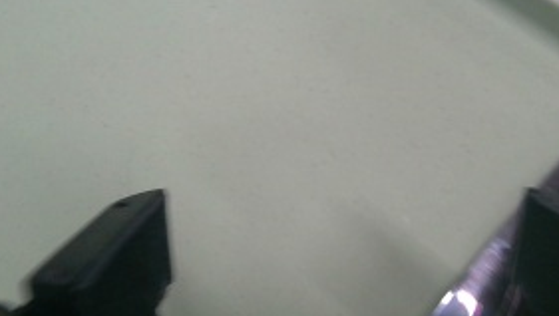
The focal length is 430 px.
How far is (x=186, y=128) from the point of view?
6.50 inches

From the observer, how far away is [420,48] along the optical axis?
0.163 m

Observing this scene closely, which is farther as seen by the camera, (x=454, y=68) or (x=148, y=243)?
(x=454, y=68)

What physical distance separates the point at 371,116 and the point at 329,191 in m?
0.032

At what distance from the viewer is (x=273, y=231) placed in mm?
148

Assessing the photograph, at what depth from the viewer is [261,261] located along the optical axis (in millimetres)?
144

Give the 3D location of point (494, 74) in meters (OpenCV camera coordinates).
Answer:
(0.079, -0.030, 0.156)

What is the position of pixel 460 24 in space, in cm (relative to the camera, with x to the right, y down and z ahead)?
(6.9, -5.1, 16.4)

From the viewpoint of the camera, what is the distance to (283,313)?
13.8 centimetres

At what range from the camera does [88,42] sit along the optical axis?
18.4cm

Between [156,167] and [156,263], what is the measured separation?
0.078 m

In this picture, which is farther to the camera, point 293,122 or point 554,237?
point 293,122

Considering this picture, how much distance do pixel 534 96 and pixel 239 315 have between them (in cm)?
12.8

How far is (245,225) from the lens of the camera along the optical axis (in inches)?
5.89

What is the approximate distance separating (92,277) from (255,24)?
13.2cm

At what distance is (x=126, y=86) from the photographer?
0.175 metres

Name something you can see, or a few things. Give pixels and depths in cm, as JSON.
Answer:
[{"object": "tray", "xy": [279, 98], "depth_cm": 16.4}]

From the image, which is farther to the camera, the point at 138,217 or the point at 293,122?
the point at 293,122
